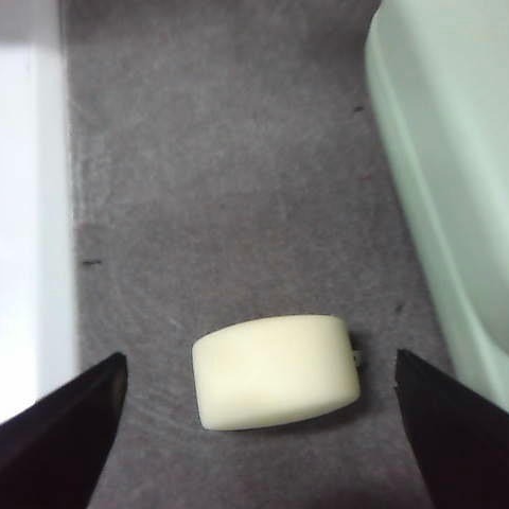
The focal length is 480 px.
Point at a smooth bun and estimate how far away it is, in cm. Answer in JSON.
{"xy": [276, 371], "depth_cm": 16.5}
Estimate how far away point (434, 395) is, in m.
0.097
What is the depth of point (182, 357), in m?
0.206
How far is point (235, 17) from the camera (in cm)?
27.6
